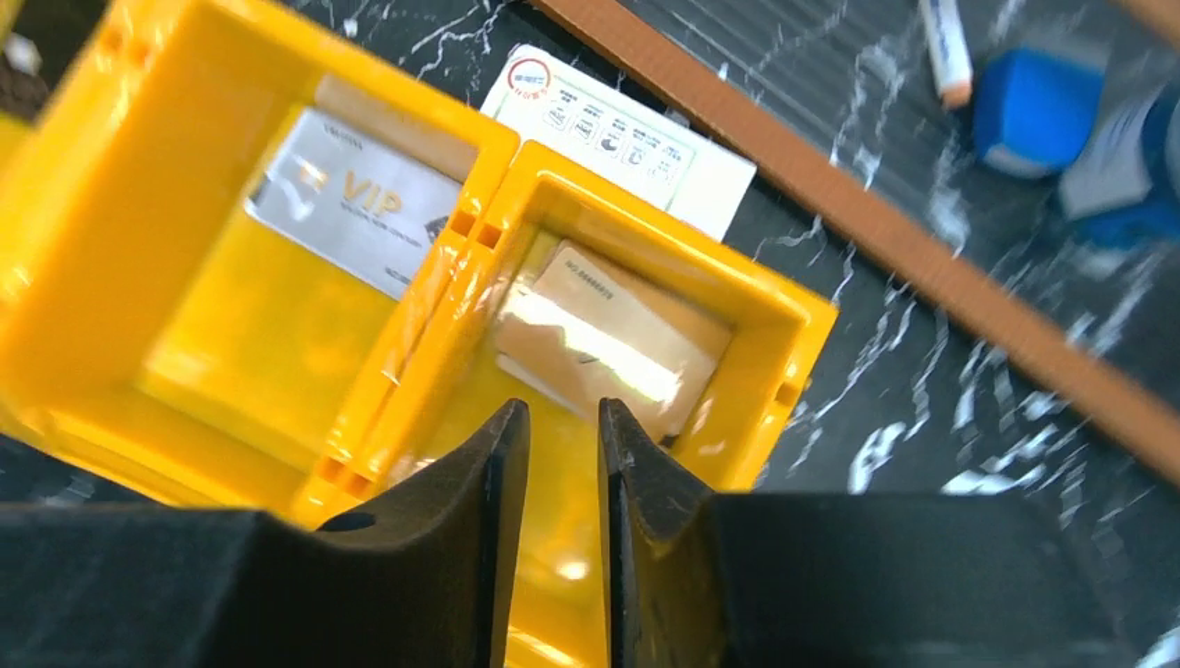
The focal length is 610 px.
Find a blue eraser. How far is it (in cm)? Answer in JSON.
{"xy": [1038, 93], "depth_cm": 25.2}
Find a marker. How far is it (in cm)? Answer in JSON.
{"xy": [956, 56], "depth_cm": 25.9}
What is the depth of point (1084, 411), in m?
0.28
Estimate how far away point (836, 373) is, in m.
0.28
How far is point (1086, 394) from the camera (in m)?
0.27
